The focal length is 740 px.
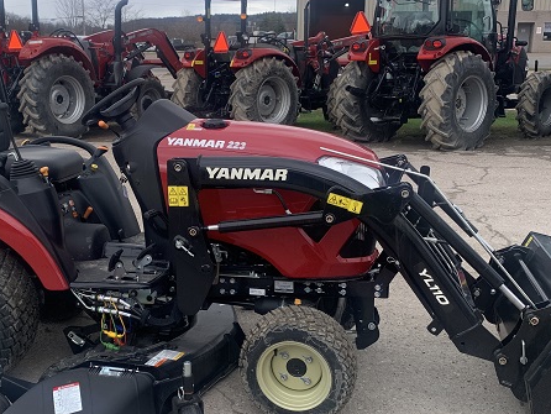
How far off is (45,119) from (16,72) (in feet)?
4.30

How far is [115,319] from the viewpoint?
10.9 ft

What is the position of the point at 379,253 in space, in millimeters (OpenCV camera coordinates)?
(463, 210, 3373)

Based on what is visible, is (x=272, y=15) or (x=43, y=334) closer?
(x=43, y=334)

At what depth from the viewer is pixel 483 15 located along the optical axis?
11068 millimetres

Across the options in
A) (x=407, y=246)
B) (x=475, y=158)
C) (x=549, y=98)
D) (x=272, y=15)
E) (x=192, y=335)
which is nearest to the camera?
(x=407, y=246)

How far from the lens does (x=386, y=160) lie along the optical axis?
11.2ft

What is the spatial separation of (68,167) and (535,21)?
40144 mm

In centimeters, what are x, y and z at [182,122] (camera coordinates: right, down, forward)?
(-43, -38, 339)

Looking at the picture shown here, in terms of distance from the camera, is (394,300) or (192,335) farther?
(394,300)

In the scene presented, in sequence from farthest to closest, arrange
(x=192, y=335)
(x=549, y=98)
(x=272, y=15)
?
1. (x=272, y=15)
2. (x=549, y=98)
3. (x=192, y=335)

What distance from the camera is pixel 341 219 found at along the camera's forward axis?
306 centimetres

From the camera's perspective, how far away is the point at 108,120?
3416 millimetres

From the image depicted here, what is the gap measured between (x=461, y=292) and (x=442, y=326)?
16 cm

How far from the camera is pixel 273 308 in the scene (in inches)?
131

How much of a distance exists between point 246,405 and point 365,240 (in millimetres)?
906

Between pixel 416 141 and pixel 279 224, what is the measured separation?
8880mm

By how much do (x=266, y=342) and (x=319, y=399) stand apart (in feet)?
1.10

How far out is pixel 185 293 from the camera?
3220 mm

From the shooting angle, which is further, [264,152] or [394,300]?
[394,300]

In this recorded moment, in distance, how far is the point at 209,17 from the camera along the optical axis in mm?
12404

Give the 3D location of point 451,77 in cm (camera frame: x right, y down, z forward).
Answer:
(228, -168, 995)

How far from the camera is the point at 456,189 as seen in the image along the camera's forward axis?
793 centimetres
